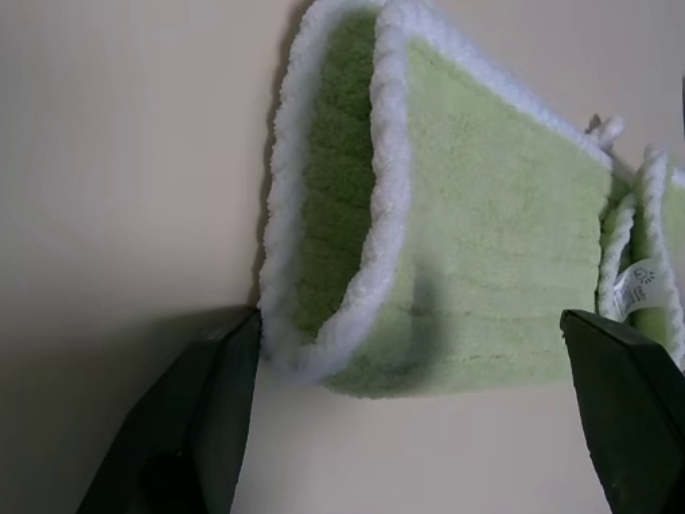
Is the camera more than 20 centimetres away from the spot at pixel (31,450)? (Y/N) N
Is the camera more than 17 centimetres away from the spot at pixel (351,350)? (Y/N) N
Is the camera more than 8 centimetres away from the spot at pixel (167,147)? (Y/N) Y
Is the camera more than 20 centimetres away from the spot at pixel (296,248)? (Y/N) N
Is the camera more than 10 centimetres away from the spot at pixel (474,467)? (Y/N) Y
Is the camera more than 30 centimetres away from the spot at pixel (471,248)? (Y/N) N
